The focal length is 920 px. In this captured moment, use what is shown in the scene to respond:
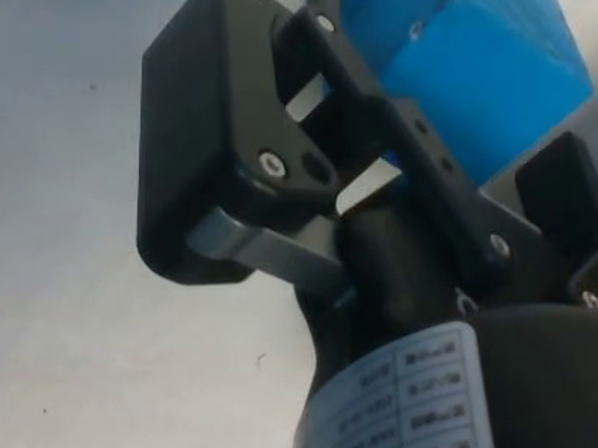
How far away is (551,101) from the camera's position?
0.756 feet

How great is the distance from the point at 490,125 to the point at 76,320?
0.649 ft

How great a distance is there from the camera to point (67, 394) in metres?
0.40

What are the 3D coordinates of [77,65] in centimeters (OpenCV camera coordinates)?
(-6.7, -4.8, 27.9)

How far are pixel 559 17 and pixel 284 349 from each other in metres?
0.19

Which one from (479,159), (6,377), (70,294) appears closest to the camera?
(479,159)

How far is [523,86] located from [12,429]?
0.29 metres

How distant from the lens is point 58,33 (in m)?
0.27

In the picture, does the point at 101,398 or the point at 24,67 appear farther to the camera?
the point at 101,398

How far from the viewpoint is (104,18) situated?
0.877ft

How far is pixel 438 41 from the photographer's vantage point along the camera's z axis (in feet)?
0.71

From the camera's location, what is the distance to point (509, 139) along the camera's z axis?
0.24 meters

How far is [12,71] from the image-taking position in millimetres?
280

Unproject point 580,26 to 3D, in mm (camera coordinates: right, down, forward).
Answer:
(85, -60, 273)

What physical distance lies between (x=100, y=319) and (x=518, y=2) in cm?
21.0

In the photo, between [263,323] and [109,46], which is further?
[263,323]

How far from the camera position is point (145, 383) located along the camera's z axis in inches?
15.51

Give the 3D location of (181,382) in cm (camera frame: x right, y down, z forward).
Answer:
(-4.9, 6.7, 39.4)

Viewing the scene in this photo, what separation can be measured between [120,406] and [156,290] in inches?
3.10

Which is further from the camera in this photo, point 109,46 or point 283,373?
point 283,373

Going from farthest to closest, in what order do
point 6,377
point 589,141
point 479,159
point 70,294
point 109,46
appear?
point 6,377
point 70,294
point 589,141
point 109,46
point 479,159

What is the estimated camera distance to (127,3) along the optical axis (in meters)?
0.26
